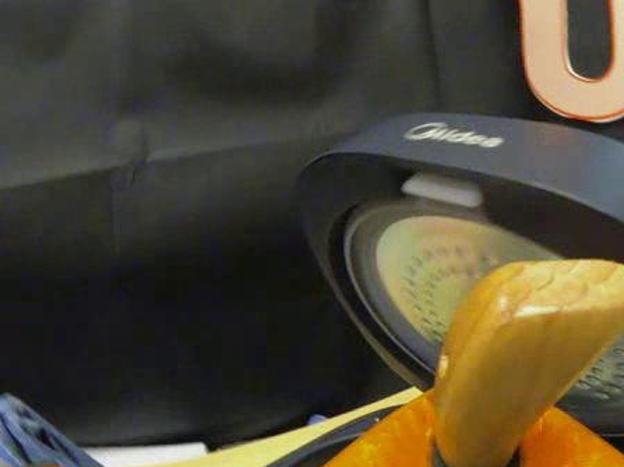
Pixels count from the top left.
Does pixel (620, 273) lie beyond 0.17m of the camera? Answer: No
